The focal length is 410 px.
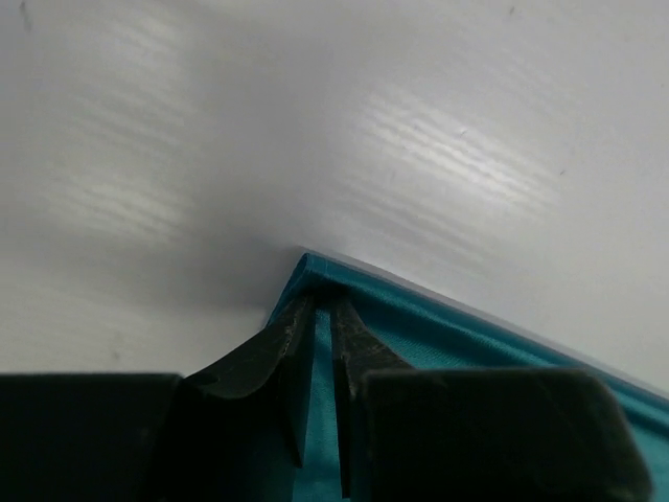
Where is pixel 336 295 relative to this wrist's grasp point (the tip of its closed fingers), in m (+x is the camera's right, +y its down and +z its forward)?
(0.005, -0.002, -0.002)

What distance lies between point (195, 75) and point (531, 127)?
0.110m

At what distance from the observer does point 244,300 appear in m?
0.146

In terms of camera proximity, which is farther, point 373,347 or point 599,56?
point 599,56

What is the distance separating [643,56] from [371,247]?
0.367 feet

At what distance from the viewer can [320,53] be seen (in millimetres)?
117

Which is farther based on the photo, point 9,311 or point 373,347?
point 9,311

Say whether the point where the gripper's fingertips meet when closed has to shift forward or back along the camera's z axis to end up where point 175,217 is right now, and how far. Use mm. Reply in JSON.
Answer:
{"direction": "back", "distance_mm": 20}

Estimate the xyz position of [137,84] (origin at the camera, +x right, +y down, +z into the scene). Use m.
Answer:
(-0.055, -0.048, 0.112)

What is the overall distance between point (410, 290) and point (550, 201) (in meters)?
0.063

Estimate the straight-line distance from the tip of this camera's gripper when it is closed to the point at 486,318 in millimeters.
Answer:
72

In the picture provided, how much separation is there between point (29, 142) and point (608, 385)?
0.838 feet

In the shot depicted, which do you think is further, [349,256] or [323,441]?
[323,441]

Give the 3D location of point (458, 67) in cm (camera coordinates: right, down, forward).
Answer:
(3.8, -5.9, 12.6)

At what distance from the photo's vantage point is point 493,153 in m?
0.141

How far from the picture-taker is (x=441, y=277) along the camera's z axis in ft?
0.520

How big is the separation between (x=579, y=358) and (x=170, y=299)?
18.4cm

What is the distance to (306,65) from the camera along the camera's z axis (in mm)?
118

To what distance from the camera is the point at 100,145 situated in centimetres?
11.6

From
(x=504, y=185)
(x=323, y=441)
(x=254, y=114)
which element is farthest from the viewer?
(x=323, y=441)

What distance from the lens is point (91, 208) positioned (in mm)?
123

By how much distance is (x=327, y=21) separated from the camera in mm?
114

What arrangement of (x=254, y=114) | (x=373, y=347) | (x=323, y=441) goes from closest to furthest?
1. (x=373, y=347)
2. (x=254, y=114)
3. (x=323, y=441)

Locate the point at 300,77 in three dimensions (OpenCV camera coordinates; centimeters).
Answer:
(-1.1, -5.2, 11.9)

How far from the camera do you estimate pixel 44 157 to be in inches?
4.52

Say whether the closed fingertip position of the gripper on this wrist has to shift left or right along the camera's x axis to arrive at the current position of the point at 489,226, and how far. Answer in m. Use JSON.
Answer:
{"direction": "right", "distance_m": 0.063}

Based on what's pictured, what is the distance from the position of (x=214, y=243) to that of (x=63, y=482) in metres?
0.110
